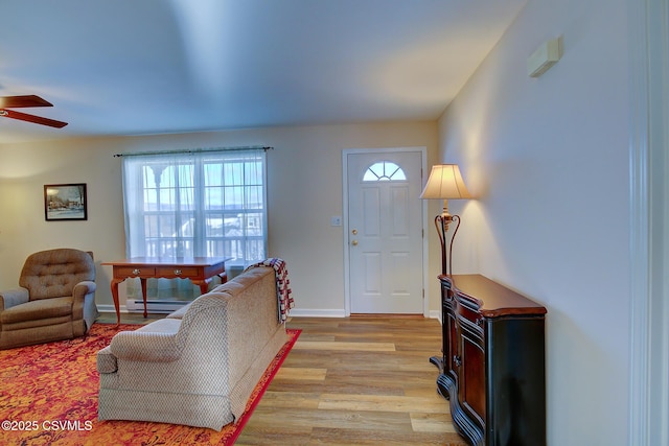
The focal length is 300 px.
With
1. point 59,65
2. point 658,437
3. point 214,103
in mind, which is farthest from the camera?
point 214,103

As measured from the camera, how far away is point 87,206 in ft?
13.1

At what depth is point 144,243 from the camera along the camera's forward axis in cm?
386

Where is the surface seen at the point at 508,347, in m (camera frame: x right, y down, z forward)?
(0.80, 0.57, 1.39)

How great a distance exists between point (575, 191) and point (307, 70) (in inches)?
71.9

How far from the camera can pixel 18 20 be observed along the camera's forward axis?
5.18 ft

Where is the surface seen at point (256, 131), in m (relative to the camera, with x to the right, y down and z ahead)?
(-0.96, -1.14, 3.72)

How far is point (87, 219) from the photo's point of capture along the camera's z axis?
3.99 meters

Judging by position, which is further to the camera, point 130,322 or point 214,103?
point 130,322

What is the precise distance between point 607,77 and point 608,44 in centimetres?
11

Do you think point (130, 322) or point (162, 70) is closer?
point (162, 70)

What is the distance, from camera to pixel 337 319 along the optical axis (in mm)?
3611

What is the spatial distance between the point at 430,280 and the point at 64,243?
4.79 meters

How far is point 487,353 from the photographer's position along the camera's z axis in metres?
1.39

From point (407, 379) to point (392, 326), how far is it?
3.50 feet

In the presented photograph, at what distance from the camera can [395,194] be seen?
11.9 ft

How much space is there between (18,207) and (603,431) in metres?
6.07

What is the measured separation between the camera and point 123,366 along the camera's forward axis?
182 centimetres

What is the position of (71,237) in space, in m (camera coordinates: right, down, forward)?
(-3.50, 0.19, 4.01)

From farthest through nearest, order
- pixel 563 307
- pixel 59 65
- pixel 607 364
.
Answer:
pixel 59 65, pixel 563 307, pixel 607 364

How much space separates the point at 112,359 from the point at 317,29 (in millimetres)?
2306

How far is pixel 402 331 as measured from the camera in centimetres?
319

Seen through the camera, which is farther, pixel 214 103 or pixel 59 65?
pixel 214 103
